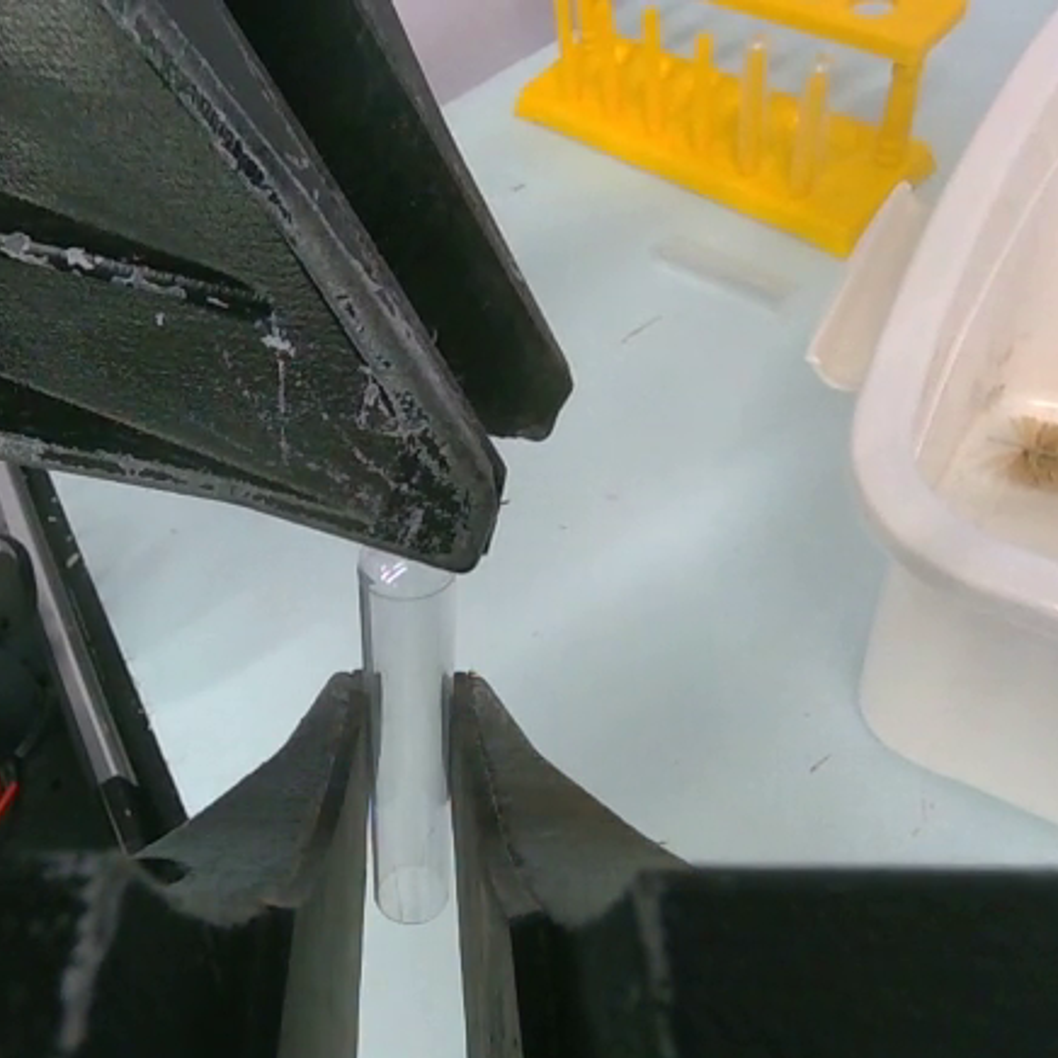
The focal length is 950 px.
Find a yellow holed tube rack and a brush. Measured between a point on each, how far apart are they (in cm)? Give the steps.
Yellow holed tube rack: pixel (792, 163), depth ≈ 48.0 cm
Brush: pixel (1056, 459), depth ≈ 39.1 cm
Difference across the image ≈ 18.0 cm
Depth difference = 48.0 - 39.1 = 8.9 cm
Straight-line distance = √(difference across the image² + depth difference²) = √(18.0² + 8.9²) = 20.1 cm
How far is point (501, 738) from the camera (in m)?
0.112
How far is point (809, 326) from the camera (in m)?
0.467
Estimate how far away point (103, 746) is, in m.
0.445
